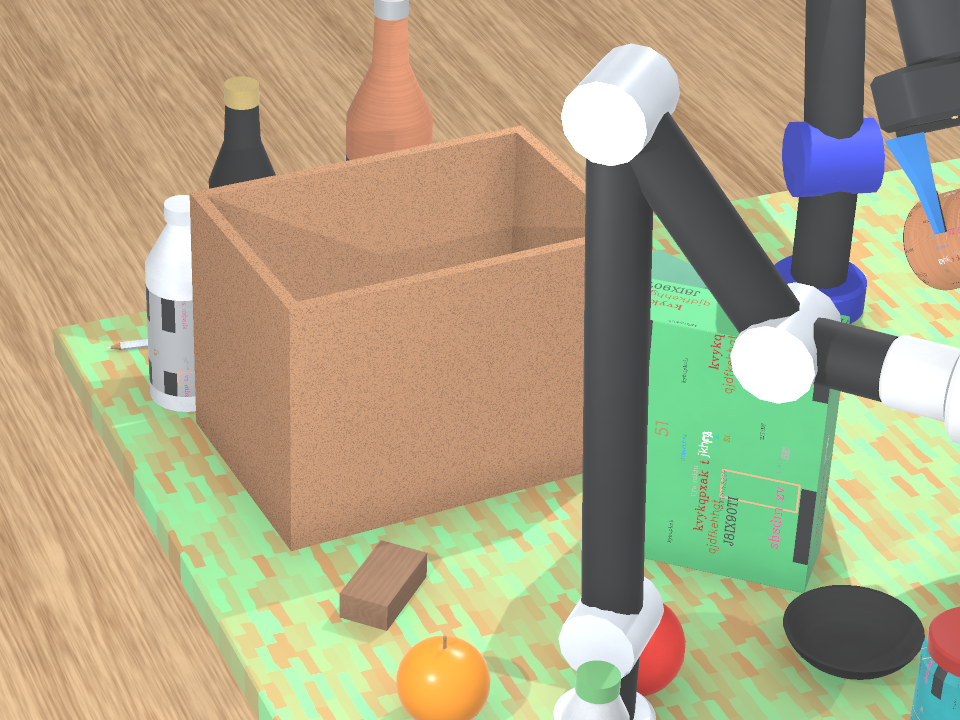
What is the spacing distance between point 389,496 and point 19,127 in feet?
8.970

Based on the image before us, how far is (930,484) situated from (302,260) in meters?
0.551

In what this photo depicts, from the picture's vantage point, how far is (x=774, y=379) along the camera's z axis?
1618mm

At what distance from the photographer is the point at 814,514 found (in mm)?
1964

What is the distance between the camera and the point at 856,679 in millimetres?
1895

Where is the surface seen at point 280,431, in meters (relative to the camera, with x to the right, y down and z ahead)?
(-0.154, 0.055, 1.986)

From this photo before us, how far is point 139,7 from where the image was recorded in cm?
507.2

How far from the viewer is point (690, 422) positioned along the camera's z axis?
195.4 cm

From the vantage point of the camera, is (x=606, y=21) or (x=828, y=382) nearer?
(x=828, y=382)

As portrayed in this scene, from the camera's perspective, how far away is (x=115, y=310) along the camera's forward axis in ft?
13.438

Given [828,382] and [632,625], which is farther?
[632,625]

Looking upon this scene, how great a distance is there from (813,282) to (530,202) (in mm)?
309

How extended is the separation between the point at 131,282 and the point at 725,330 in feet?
7.817

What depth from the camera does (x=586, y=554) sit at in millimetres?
1736

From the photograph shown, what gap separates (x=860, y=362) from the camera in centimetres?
159.5

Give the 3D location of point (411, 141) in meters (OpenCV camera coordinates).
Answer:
(-0.059, -0.189, 2.237)

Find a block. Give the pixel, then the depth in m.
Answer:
(383, 585), 1.954 m

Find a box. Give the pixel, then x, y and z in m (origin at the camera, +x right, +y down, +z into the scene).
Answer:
[729,453], at (0.189, 0.071, 1.957)

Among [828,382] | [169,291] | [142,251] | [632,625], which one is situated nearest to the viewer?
[828,382]
